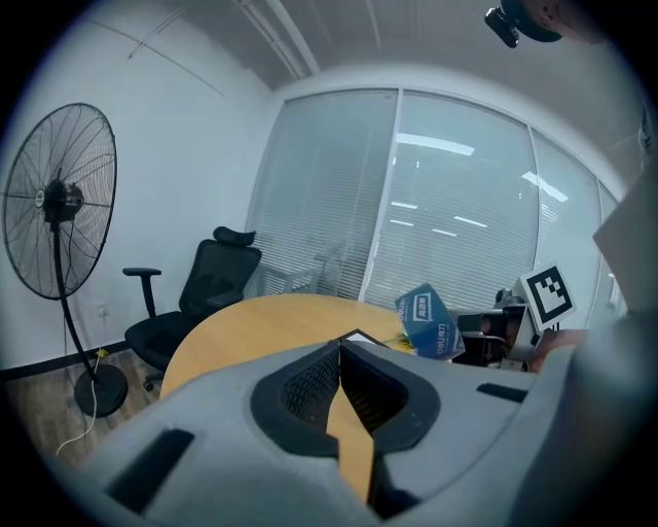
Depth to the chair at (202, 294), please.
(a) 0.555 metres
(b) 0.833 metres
(b) 0.833 metres
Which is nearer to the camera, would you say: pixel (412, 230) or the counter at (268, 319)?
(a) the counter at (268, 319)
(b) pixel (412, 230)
(a) the counter at (268, 319)
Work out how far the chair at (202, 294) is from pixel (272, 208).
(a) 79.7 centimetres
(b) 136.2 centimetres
(a) 79.7 centimetres
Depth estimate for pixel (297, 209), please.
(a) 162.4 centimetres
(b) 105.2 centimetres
(b) 105.2 centimetres
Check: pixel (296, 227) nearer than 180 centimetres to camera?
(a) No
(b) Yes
(b) Yes
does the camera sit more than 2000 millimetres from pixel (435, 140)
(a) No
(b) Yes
(a) No
